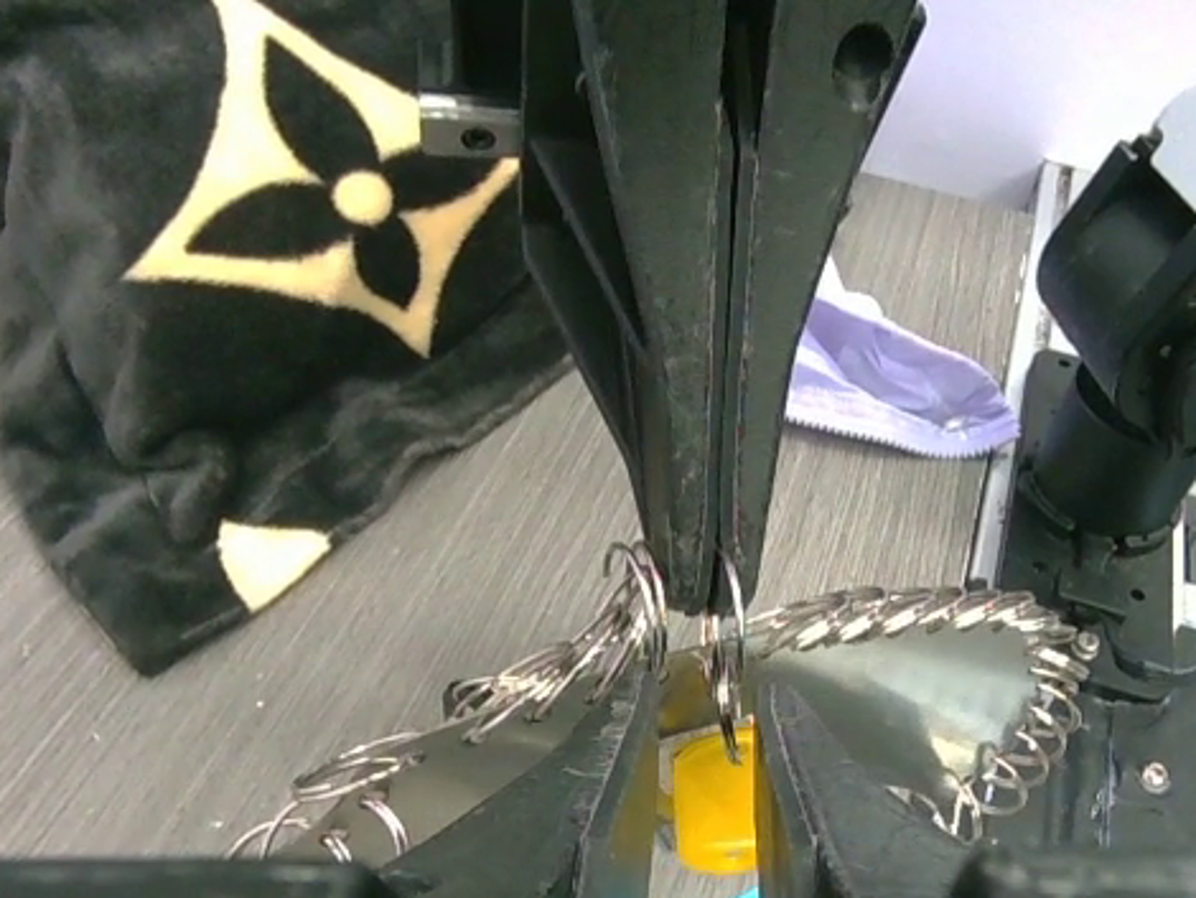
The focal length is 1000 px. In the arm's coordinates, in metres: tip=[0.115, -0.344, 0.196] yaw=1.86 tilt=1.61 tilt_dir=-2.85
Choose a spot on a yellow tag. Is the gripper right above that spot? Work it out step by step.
Yellow tag: at (711, 794)
Where the gripper would land: (693, 750)
Error right in the image: about 0.003 m
Error up in the image: about -0.003 m
Image right, in the arm's axes = (cos(yaw), sin(yaw)) = (cos(1.86), sin(1.86)) = (-0.285, 0.958)
Image up, in the arm's axes = (-sin(yaw), cos(yaw)) = (-0.958, -0.285)
Move = error right * image right + error up * image up = 0.003 * (-0.285, 0.958) + (-0.003) * (-0.958, -0.285) = (0.002, 0.004) m
Goal = tip + move = (0.115, -0.344) + (0.002, 0.004) = (0.117, -0.340) m
Length of the move = sqrt(0.002^2 + 0.004^2) = 0.004 m
Lined up (within 0.02 m)? 0.004 < 0.02, so yes
